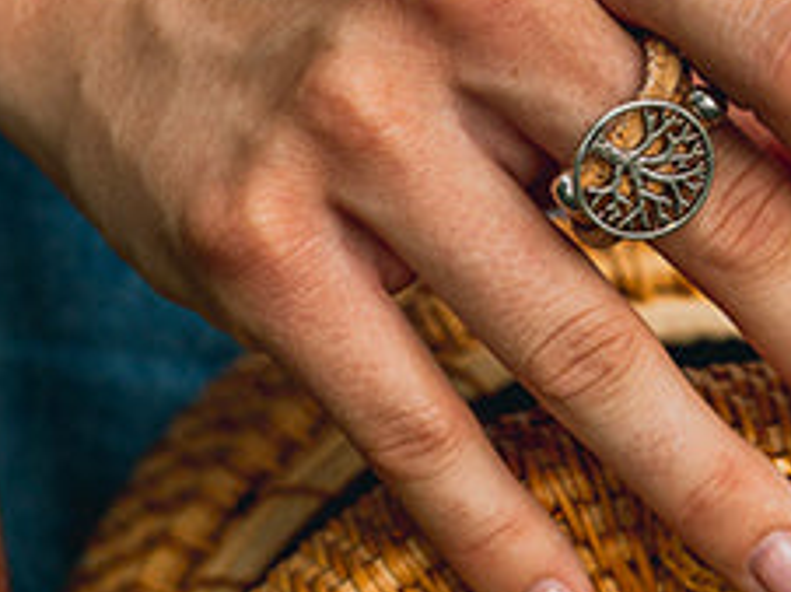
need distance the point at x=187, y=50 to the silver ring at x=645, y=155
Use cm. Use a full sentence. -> The point at x=187, y=50 and the silver ring at x=645, y=155 are 6 cm apart.
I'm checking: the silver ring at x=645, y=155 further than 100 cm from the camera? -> No.
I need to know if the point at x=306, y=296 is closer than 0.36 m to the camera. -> No.
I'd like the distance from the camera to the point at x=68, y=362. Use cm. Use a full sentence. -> The point at x=68, y=362 sits 60 cm from the camera.
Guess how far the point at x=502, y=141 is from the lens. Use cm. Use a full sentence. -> The range from the camera to the point at x=502, y=141 is 49 cm.
